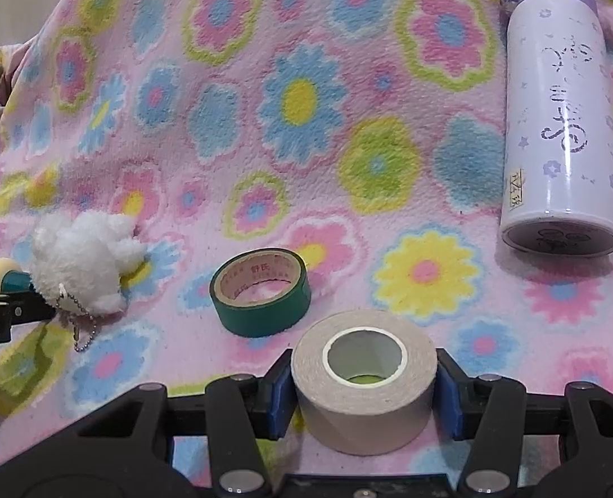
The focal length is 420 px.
Straight-line distance, the spot at pixel column 32, row 411 to the spot at pixel column 111, row 393? Give it in centimeters. Answer: About 5 cm.
whats closer to the camera the spot at pixel column 397, row 318 or the spot at pixel column 145, row 143 Answer: The spot at pixel column 397, row 318.
So how far away from us is the spot at pixel column 32, row 411 in this picture? Give it in centimeters. Answer: About 17 cm.
Say the depth of the spot at pixel column 111, row 393. Give it in centimeters. Answer: About 17 cm.
How far is the spot at pixel column 76, row 435 from where the picture was taken? Give it in centimeters. Answer: About 7 cm.
